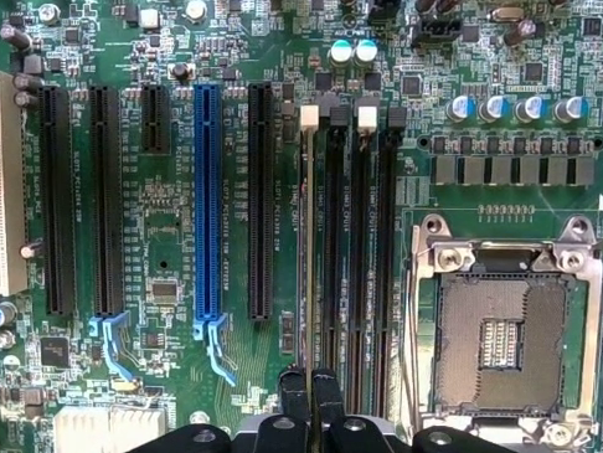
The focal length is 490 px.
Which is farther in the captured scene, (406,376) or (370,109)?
(406,376)

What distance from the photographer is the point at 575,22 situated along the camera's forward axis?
19.3 cm

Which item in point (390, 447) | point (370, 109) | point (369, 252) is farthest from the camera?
point (369, 252)

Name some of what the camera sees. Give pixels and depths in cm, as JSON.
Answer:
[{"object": "ram", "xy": [310, 246], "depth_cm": 19.2}, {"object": "green motherboard", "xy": [165, 222], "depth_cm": 19.3}, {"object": "white latch", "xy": [310, 117], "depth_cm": 17.4}, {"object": "open processor socket", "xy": [501, 339], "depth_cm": 19.9}]

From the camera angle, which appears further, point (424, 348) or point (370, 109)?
point (424, 348)

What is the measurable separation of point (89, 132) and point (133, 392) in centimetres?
10.9

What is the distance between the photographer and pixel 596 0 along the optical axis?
19.3cm

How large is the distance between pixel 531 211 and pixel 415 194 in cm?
4.6

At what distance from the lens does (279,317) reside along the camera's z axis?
197 mm

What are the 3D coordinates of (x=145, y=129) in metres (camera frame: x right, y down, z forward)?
(-0.060, -0.037, 0.185)

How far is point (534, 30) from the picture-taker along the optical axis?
0.595 ft

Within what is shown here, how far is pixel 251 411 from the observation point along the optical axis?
0.200m

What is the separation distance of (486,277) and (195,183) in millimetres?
120

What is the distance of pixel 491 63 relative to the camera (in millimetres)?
193

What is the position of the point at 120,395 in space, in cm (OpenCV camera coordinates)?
(-7.6, 7.1, 19.8)

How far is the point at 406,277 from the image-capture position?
196 mm

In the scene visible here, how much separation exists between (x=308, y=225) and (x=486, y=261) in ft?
0.236

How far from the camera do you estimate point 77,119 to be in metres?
0.189
